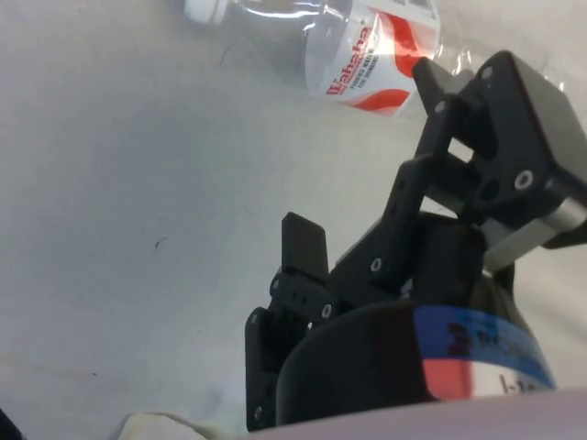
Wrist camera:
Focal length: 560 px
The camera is 318 mm above the table.
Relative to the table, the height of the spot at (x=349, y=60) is 67 mm.
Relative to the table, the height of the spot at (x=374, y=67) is 67 mm.
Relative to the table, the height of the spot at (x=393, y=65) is 66 mm.
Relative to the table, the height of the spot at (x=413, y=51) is 64 mm.
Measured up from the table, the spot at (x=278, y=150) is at 0 mm.
